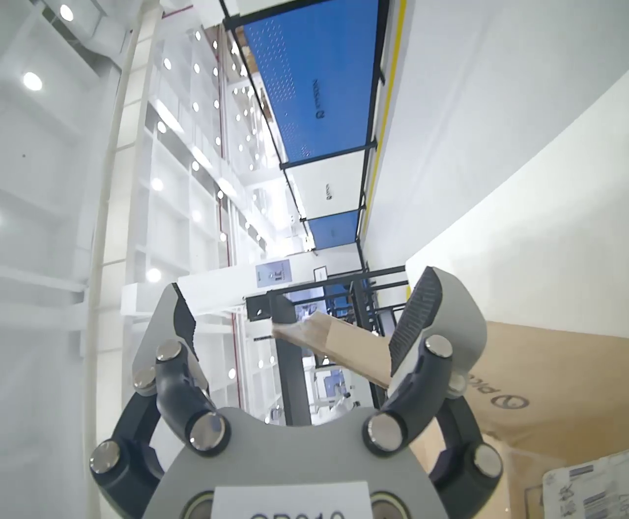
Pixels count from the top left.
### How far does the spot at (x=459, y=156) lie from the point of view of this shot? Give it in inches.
51.7in.

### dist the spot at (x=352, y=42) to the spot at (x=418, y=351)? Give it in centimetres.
My estimate is 241.3cm.

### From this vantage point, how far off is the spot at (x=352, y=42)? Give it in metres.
1.722m.

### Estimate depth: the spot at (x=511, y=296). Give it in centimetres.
29.4cm.

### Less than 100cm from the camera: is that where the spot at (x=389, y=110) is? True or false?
False.

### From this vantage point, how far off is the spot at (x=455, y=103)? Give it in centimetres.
About 122.9cm from the camera.

